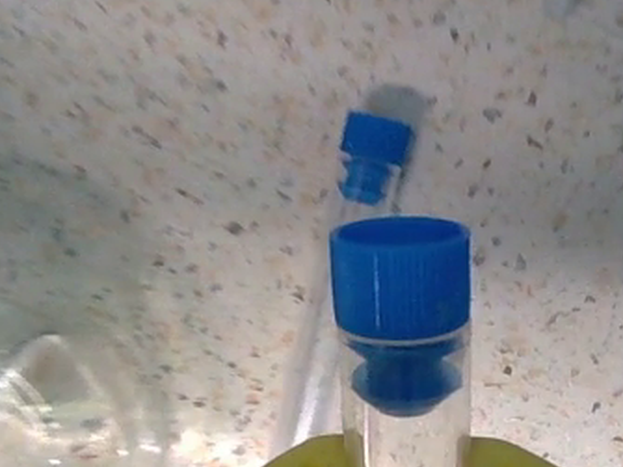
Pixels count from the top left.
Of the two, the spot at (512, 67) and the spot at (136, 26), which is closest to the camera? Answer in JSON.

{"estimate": "spot at (512, 67)"}

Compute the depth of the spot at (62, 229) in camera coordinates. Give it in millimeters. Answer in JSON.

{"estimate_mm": 205}

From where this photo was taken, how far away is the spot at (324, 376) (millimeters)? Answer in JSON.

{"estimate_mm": 184}

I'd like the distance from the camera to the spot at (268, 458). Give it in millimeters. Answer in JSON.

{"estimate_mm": 190}

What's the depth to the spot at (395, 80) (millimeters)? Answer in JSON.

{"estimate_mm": 175}

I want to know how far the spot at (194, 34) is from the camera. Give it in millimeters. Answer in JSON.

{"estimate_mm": 191}

